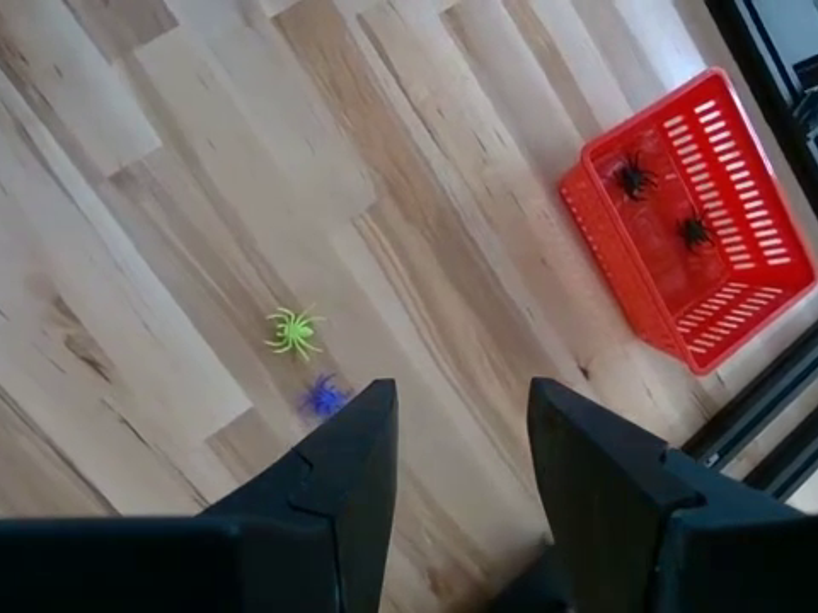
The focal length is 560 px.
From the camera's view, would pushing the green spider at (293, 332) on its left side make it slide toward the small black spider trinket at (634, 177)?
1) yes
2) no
1)
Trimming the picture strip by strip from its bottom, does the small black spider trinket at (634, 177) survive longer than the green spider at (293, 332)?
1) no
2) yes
2)
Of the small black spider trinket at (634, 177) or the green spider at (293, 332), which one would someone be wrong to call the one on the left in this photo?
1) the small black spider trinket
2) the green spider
1)
